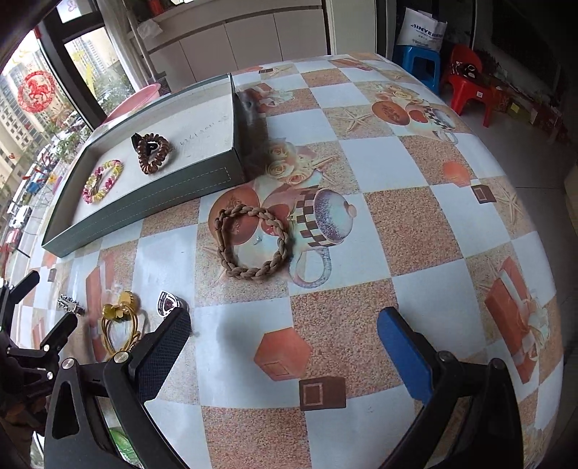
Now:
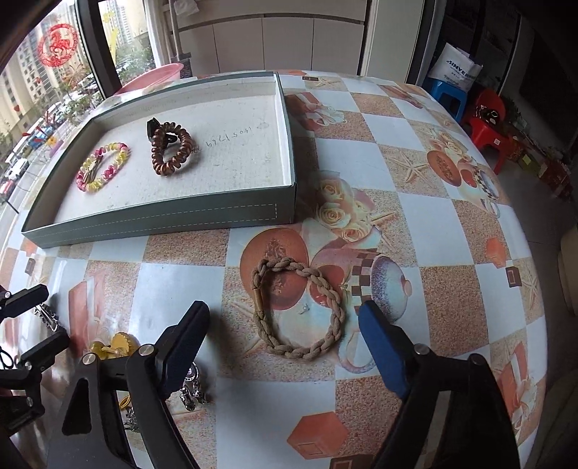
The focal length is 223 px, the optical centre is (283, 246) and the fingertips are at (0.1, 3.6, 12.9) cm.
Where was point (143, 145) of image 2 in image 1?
[133, 157]
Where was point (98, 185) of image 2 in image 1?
[101, 196]
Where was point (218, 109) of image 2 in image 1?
[188, 115]
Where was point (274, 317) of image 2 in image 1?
[234, 250]
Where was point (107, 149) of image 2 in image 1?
[104, 167]
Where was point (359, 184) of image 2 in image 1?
[302, 142]
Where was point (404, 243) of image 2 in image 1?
[345, 177]
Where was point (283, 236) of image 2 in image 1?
[239, 192]
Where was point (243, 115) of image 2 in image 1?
[208, 115]
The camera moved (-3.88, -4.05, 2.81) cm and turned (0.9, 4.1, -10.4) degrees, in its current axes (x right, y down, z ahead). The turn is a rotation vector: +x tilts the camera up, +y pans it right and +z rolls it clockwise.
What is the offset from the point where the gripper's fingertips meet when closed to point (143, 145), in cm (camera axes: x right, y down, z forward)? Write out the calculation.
Match in image 1: (133, 157)
Lens distortion: too large to triangulate
Depth by eye ≈ 19.2 cm
Right of the camera ≈ -15.4 cm
Down from the camera ≈ -11.2 cm
From the fingertips = (right, down, depth) - fingertips = (-15.4, -11.2, 19.2) - (0.1, 3.6, 12.9) = (-15.5, -14.8, 6.3) cm
Is that point where the fingertips would close? no
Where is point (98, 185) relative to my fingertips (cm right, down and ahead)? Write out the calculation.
Match in image 1: (101, 196)
Lens distortion: too large to triangulate
Depth by eye ≈ 16.2 cm
Right of the camera ≈ -18.8 cm
Down from the camera ≈ -6.2 cm
From the fingertips = (right, down, depth) - fingertips = (-18.8, -6.2, 16.2) - (0.1, 3.6, 12.9) = (-18.9, -9.8, 3.3) cm
Is that point where the fingertips would close? no
